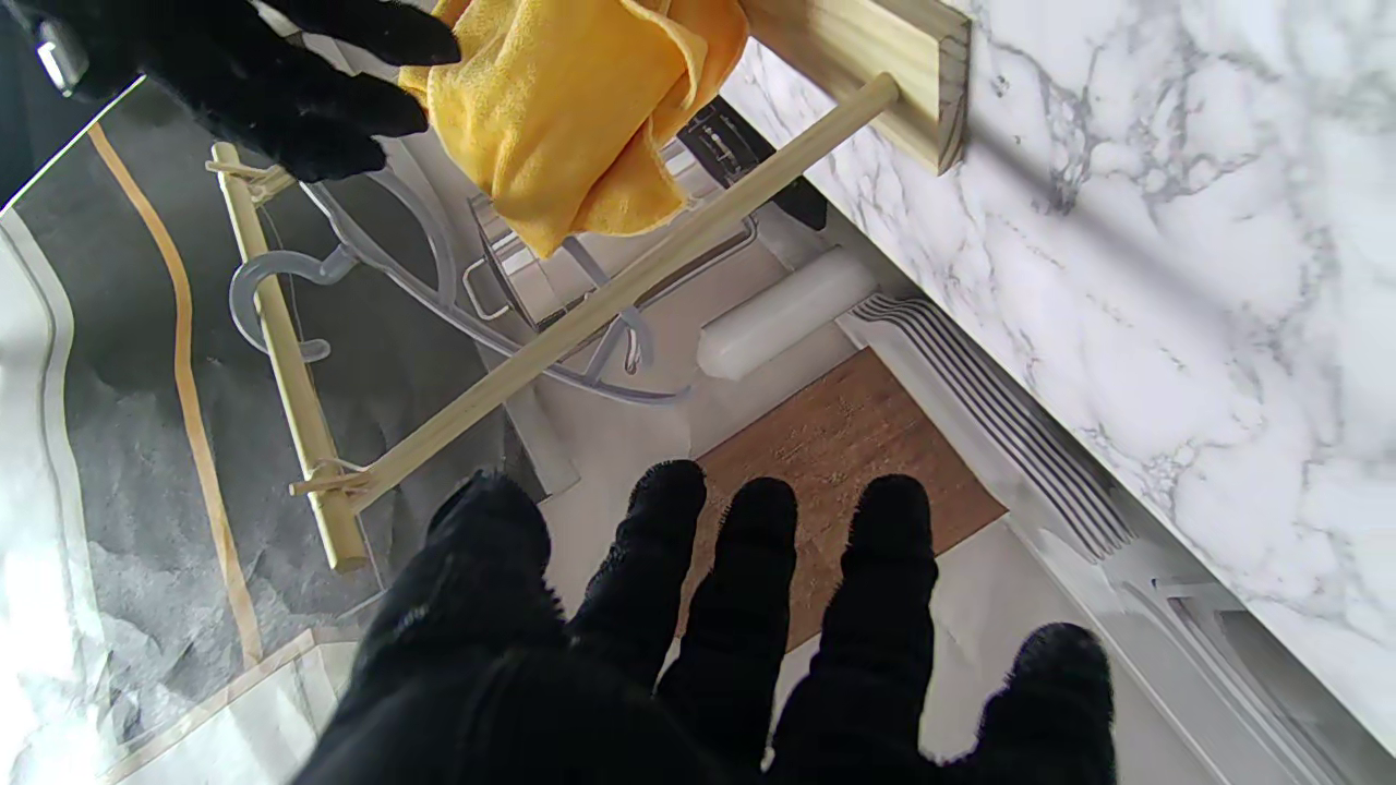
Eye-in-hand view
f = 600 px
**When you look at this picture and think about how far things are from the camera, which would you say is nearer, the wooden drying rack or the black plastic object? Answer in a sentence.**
That would be the wooden drying rack.

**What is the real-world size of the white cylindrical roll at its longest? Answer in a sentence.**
I'd put the white cylindrical roll at 16.3 cm.

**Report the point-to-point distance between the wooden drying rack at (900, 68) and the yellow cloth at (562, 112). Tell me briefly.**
Somewhere around 16.5 cm.

